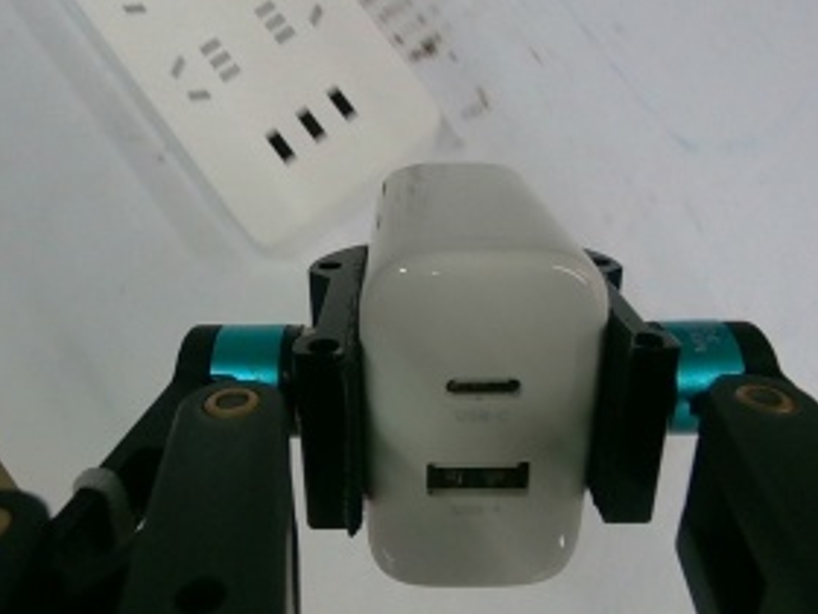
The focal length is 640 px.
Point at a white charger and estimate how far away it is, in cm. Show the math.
Pixel: (486, 293)
Opposite edges: (366, 374), (597, 374)
Size in pixels = 597 - 366 = 231 px
True size: about 3.2 cm
Distance from the camera = focal length * true size / size in pixels = 640 * 3.2 / 231 = 8.9 cm
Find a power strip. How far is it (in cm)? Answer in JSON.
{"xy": [276, 83], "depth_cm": 23.4}
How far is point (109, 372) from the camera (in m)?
0.251
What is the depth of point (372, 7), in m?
0.268
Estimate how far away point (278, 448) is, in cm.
6.7
